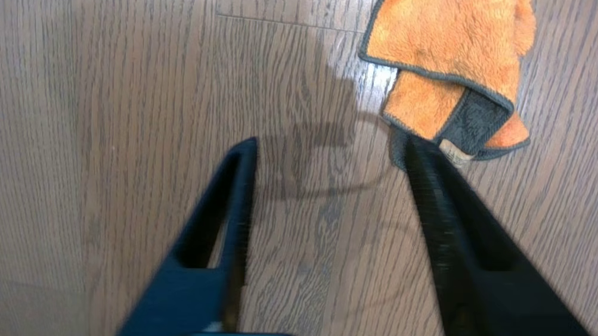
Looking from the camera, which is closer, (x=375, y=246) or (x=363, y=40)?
(x=363, y=40)

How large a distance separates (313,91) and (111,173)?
209 mm

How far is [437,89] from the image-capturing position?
0.985 ft

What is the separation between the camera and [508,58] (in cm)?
26.1

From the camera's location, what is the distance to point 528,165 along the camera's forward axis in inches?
13.01

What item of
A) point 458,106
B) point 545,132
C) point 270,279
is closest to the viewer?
point 458,106

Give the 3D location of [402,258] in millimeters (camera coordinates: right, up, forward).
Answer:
(99, -86, 365)

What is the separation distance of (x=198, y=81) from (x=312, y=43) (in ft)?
0.342

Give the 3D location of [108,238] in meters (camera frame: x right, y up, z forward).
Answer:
(-0.193, -0.071, 0.388)

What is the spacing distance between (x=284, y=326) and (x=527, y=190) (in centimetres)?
26.9

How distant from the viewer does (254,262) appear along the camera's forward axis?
38.0 cm

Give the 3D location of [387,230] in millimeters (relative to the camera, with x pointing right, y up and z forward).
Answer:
(82, -58, 358)

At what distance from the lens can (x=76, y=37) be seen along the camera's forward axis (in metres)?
0.334

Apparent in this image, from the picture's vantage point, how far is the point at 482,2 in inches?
10.19

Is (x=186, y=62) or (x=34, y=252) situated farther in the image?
(x=34, y=252)

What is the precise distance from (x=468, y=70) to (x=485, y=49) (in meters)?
0.018

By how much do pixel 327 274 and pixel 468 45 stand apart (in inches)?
9.44

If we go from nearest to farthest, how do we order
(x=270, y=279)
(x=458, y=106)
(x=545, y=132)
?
(x=458, y=106) → (x=545, y=132) → (x=270, y=279)

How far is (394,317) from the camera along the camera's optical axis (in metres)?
0.385

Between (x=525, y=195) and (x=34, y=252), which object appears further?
(x=34, y=252)

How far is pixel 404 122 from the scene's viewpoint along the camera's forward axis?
1.042ft

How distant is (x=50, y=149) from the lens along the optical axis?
1.202ft

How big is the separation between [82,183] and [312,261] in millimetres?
237
